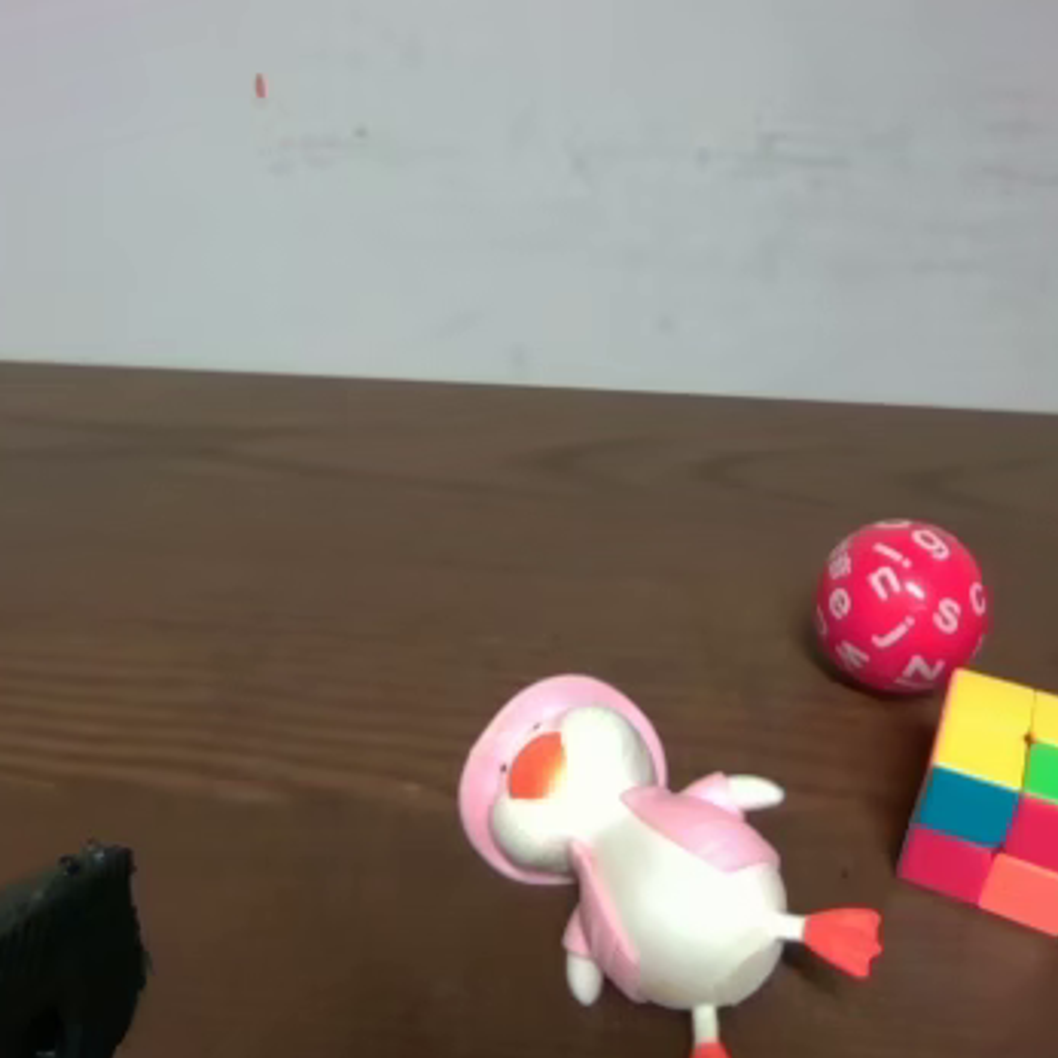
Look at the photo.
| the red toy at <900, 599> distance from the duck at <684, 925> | 15.3 centimeters. |
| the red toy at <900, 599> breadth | 5.8 centimeters. |
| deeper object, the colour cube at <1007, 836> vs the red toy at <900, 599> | The red toy. |
